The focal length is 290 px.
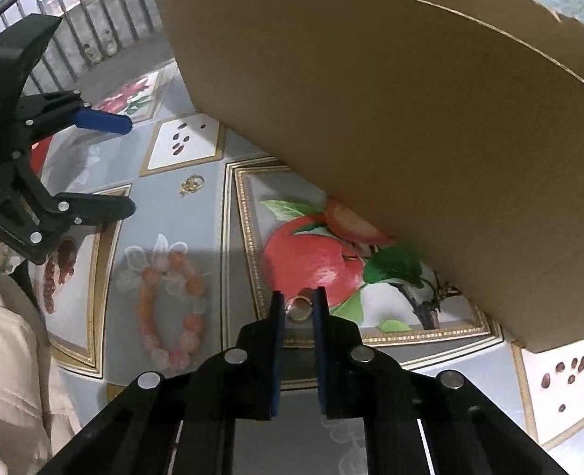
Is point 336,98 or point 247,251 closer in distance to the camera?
point 336,98

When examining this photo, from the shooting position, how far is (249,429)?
4.13 inches

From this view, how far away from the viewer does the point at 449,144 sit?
0.072 meters

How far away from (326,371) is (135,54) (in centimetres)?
221.5

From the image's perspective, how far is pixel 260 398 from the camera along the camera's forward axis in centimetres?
6.6

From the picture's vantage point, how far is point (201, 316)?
0.134 metres

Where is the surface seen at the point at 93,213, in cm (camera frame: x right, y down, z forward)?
(-12.2, -1.4, 14.6)

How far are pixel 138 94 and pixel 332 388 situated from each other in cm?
32.6

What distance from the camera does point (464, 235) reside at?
3.69 inches

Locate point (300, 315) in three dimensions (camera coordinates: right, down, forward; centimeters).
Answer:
(0.4, 3.6, 12.9)

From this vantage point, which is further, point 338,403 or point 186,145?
point 186,145

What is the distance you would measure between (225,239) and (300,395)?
0.088 m

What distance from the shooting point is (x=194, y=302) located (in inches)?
5.42

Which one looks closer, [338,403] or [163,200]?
[338,403]

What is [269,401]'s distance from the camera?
0.216 ft

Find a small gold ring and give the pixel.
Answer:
(298,308)

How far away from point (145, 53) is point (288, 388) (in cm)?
209.4

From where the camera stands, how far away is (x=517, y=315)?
9.4 centimetres

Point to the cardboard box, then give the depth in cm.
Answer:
(459, 148), 7.0 cm
